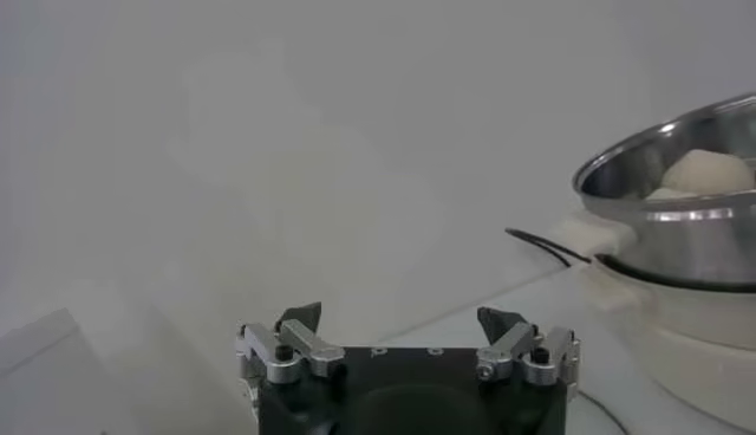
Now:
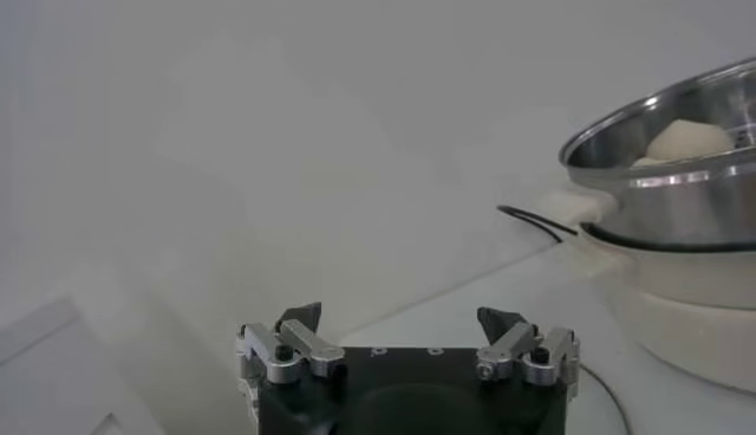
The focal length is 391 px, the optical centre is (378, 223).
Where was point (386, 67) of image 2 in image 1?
[397, 86]
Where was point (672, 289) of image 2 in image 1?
[691, 326]
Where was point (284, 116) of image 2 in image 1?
[292, 132]
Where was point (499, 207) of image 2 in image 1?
[506, 230]
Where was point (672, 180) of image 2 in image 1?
[693, 215]
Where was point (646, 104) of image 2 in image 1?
[662, 131]
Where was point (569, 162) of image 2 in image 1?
[583, 189]
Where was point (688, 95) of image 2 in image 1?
[704, 123]
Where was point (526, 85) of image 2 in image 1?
[537, 107]
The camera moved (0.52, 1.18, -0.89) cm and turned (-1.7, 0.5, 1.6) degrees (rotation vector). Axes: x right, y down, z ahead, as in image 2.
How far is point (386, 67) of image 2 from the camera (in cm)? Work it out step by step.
Same point in image 1: (397, 86)
Lens distortion: small
Corrected for the turn = (397, 86) rotated by (1.7, -0.5, -1.6) degrees = (390, 72)
Parallax in y = 72 − 67 = 5 px, too small to triangulate
Depth ≈ 61.3 cm
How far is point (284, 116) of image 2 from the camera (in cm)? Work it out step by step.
Same point in image 1: (292, 132)
Lens distortion: small
Corrected for the turn = (292, 132) rotated by (1.7, -0.5, -1.6) degrees = (285, 122)
Parallax in y = 122 − 116 = 6 px, too small to triangulate
Depth ≈ 62.3 cm
